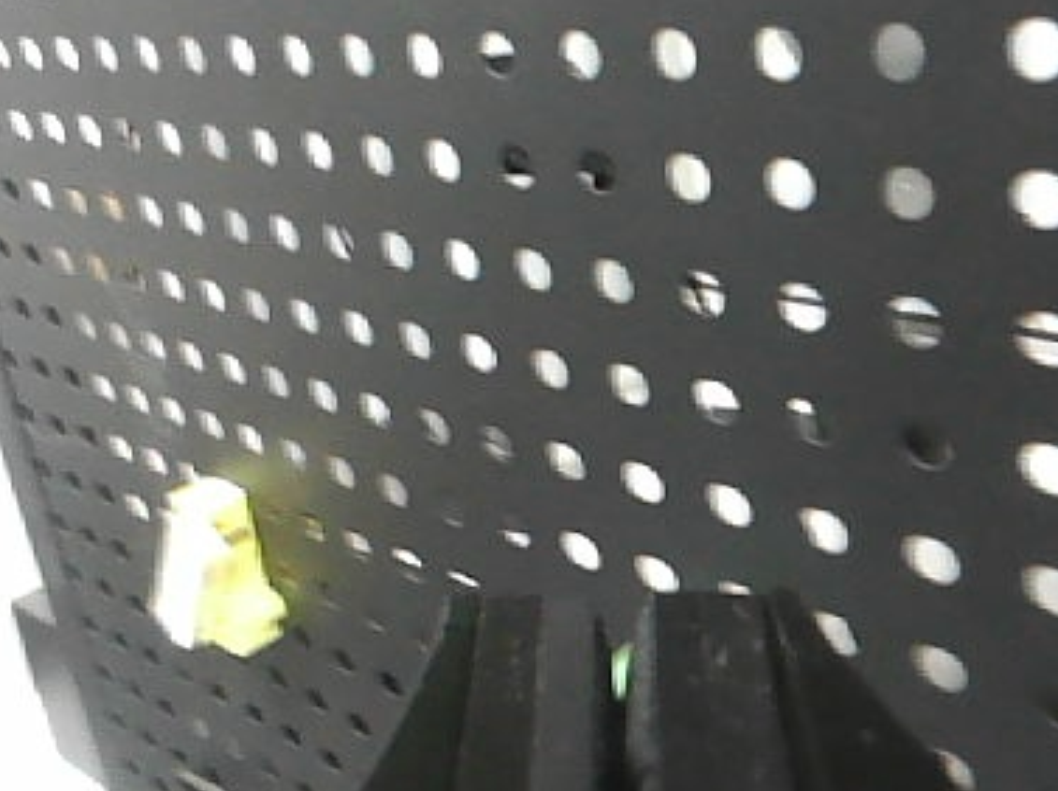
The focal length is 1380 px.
Q: How much is the width of the yellow switch?
A: around 2.3 centimeters
Q: What's the distance from my viewpoint to the pegboard?
A: around 16.7 centimeters
Q: camera to the yellow switch distance pls
A: around 28.7 centimeters
Q: Calculate the distance from the yellow switch at (211,593) to the pegboard at (896,161).
A: around 18.4 centimeters
